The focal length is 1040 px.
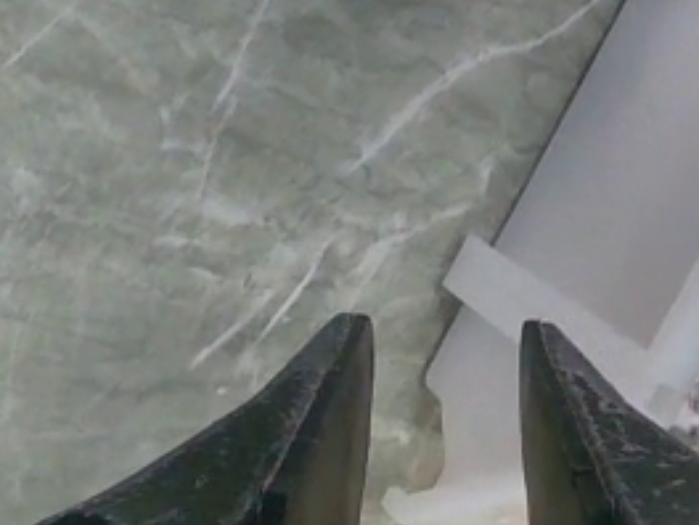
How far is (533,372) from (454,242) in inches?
5.36

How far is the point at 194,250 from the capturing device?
229 mm

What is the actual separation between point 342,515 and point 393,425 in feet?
0.490

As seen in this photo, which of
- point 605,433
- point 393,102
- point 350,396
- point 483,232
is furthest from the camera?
point 483,232

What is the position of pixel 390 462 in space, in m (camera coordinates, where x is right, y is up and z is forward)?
(0.011, -0.051, 0.268)

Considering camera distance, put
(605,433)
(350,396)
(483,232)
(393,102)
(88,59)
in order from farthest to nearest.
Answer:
(483,232), (393,102), (88,59), (350,396), (605,433)

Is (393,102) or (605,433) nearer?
(605,433)

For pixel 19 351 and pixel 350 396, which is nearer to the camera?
pixel 350 396

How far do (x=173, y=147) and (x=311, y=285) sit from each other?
46 millimetres

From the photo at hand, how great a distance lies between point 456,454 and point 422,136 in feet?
0.258

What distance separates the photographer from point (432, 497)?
265 mm

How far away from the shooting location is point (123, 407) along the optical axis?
23.5cm

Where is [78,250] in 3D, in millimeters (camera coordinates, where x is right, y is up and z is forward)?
(-55, 3, 219)

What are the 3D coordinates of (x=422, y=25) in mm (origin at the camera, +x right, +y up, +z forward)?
(17, 53, 230)

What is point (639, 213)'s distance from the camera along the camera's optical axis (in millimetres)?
213

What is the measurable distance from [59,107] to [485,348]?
0.362ft

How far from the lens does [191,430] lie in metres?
0.244

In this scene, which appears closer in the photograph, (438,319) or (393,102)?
(393,102)

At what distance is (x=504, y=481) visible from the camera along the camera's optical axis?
0.228 meters

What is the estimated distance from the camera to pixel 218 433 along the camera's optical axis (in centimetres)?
9.8

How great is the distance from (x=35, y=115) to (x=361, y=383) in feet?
0.348

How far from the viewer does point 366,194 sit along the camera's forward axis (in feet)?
0.786

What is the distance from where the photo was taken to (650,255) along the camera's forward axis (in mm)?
203
